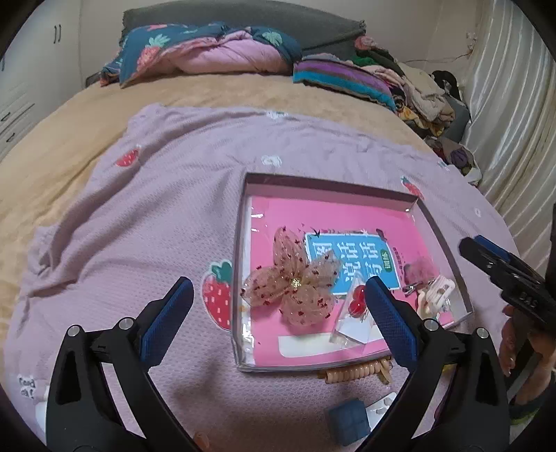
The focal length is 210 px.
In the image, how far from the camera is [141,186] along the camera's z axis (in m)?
0.248

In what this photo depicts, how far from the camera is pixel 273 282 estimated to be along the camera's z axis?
18.4cm

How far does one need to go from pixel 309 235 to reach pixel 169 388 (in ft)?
0.755

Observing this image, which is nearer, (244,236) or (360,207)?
(244,236)

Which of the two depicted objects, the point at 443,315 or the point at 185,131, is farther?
the point at 185,131

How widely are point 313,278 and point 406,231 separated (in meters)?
0.211

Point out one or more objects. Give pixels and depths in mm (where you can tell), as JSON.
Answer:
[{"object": "shallow tray", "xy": [329, 183], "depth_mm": 294}, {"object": "beige spiral hair tie", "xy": [350, 374]}, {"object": "clear packet", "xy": [356, 306]}, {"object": "sheer red-dotted bow", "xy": [291, 289], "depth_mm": 185}, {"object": "small blue box", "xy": [347, 421]}]

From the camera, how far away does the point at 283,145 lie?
389 millimetres

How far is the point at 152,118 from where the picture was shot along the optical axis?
0.379 m

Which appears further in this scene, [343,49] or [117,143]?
[343,49]

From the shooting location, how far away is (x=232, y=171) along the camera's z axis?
1.019ft

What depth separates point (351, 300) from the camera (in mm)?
200

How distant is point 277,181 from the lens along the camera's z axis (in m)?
0.284

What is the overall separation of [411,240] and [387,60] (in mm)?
1756

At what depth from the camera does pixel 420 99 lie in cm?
117.1

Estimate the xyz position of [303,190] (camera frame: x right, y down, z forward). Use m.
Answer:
(0.037, -0.044, 0.296)

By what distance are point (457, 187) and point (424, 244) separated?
38.2 centimetres

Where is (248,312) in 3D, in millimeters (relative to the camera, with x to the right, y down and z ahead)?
(-27, 86, 189)
